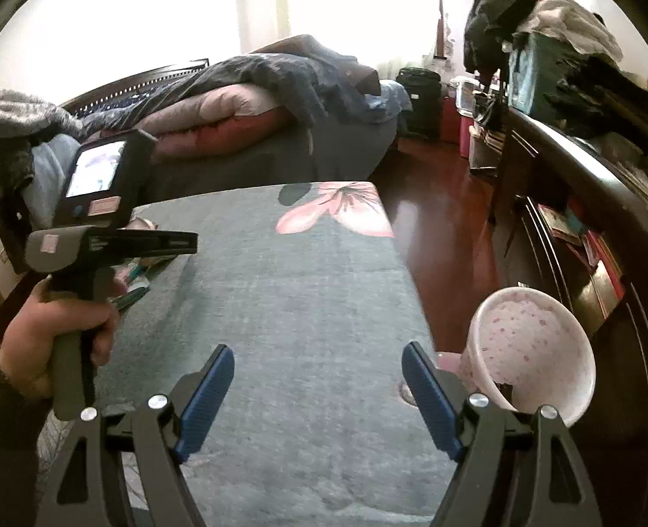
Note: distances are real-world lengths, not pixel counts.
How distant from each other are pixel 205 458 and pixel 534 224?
886 millimetres

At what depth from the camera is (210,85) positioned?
50.3 cm

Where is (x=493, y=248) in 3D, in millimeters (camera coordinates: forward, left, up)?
(1067, -791, 76)

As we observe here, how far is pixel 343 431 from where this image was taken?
0.14 m

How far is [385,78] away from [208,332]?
3044mm

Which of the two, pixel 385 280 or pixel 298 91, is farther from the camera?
pixel 298 91

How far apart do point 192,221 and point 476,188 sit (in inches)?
70.73

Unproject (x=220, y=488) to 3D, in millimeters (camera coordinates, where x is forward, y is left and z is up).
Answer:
(110, 62, -135)

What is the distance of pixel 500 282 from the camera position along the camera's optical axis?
2.935ft

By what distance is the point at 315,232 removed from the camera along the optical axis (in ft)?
0.99

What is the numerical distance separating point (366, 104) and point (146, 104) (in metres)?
0.77

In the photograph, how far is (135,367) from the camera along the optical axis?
17.2 centimetres

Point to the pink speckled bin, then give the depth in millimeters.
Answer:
(532, 353), 344 millimeters

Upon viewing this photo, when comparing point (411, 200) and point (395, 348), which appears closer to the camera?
point (395, 348)

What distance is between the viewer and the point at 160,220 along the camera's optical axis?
36.0 cm

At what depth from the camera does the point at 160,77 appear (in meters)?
1.72

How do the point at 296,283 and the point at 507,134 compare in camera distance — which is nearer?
the point at 296,283

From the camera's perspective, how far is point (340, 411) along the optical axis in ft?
0.49
